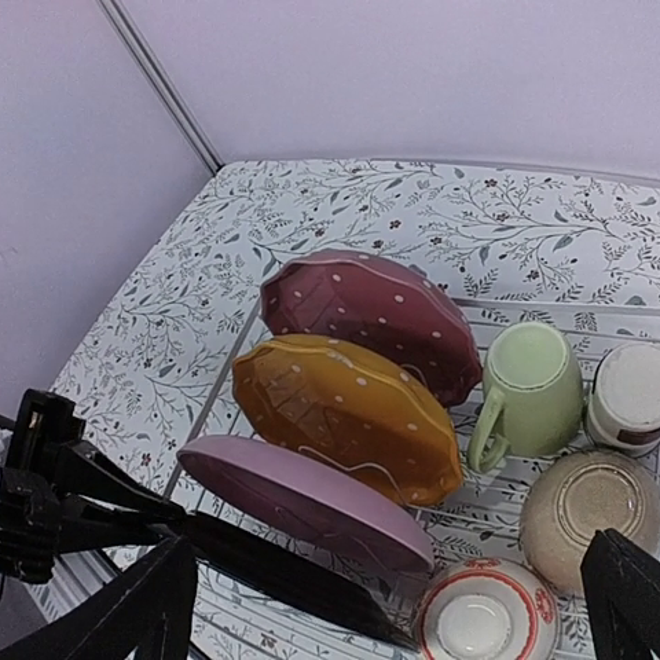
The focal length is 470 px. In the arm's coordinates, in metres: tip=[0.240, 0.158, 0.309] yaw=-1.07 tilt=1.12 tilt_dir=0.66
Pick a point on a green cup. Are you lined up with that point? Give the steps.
Green cup: pixel (532, 384)
Going straight down, the gripper lands at: (498, 604)
Offset right in the image ≈ 0.043 m
Offset up in the image ≈ 0.133 m
Image right, in the arm's axes = (cos(yaw), sin(yaw)) = (cos(-1.07), sin(-1.07)) = (0.480, -0.877)
Image up, in the arm's axes = (-sin(yaw), cos(yaw)) = (0.877, 0.480)
Move = offset right × image right + offset up × image up = 0.043 × (0.480, -0.877) + 0.133 × (0.877, 0.480) = (0.137, 0.026) m
New position = tip + move = (0.240, 0.158) + (0.137, 0.026) = (0.377, 0.184) m
Distance to move = √(0.137² + 0.026²) = 0.139 m
Lined up (within 0.02 m)? 0.139 ≥ 0.02, so no
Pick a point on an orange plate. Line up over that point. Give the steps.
Orange plate: pixel (321, 398)
Going straight down, the gripper lands at: (498, 604)
Offset right in the image ≈ -0.105 m
Offset up in the image ≈ 0.149 m
Image right, in the arm's axes = (cos(yaw), sin(yaw)) = (cos(-1.07), sin(-1.07)) = (0.480, -0.877)
Image up, in the arm's axes = (-sin(yaw), cos(yaw)) = (0.877, 0.480)
Move = offset right × image right + offset up × image up = -0.105 × (0.480, -0.877) + 0.149 × (0.877, 0.480) = (0.080, 0.164) m
New position = tip + move = (0.240, 0.158) + (0.080, 0.164) = (0.320, 0.322) m
Distance to move = √(0.080² + 0.164²) = 0.182 m
Lined up already (within 0.02 m)? 0.182 ≥ 0.02, so no
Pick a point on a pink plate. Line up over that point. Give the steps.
Pink plate: pixel (278, 487)
Going straight down, the gripper lands at: (498, 604)
Offset right in the image ≈ -0.105 m
Offset up in the image ≈ 0.065 m
Image right, in the arm's axes = (cos(yaw), sin(yaw)) = (cos(-1.07), sin(-1.07)) = (0.480, -0.877)
Image up, in the arm's axes = (-sin(yaw), cos(yaw)) = (0.877, 0.480)
Move = offset right × image right + offset up × image up = -0.105 × (0.480, -0.877) + 0.065 × (0.877, 0.480) = (0.007, 0.123) m
New position = tip + move = (0.240, 0.158) + (0.007, 0.123) = (0.247, 0.281) m
Distance to move = √(0.007² + 0.123²) = 0.123 m
Lined up already (within 0.02 m)? 0.123 ≥ 0.02, so no
